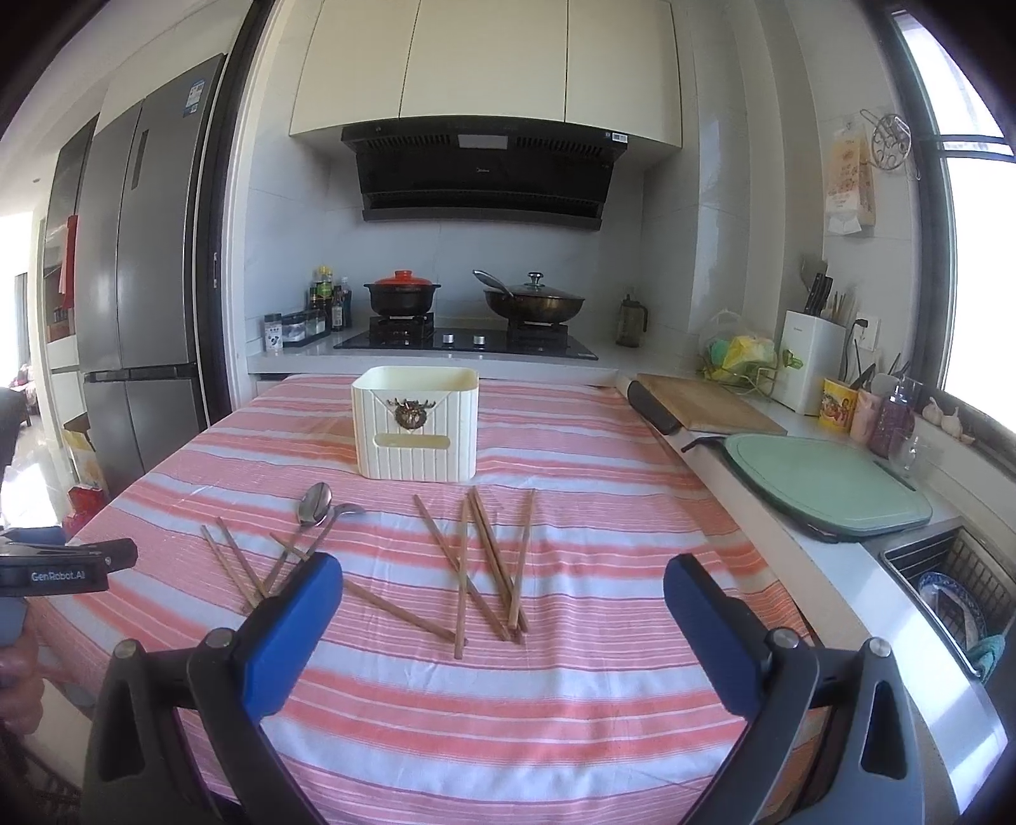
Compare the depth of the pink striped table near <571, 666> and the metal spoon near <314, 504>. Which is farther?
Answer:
the metal spoon
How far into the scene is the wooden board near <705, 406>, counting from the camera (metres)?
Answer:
0.65 metres
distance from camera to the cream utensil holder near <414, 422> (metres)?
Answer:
0.47 metres
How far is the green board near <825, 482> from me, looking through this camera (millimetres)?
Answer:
401 millimetres
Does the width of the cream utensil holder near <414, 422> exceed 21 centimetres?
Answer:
no
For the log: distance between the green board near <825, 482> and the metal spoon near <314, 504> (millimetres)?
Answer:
667 millimetres
